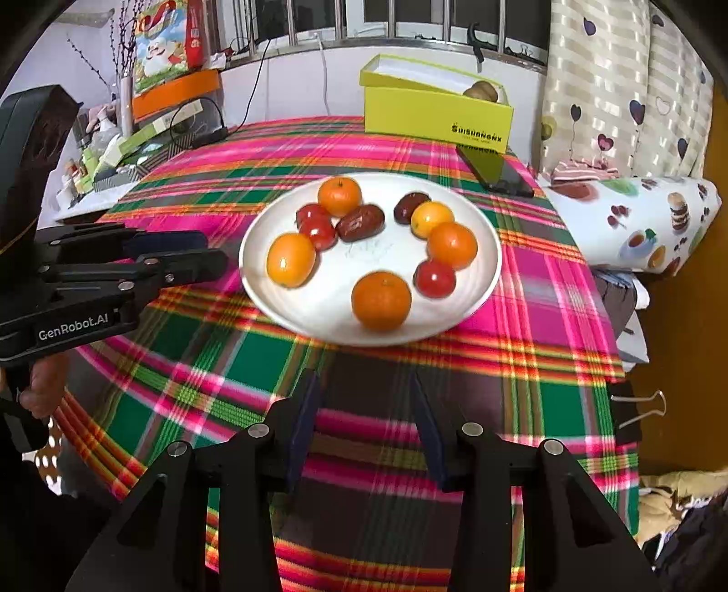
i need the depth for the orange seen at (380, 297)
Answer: 151 millimetres.
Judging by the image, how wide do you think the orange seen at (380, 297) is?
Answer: 34 millimetres.
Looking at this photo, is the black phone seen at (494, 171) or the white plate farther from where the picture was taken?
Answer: The black phone.
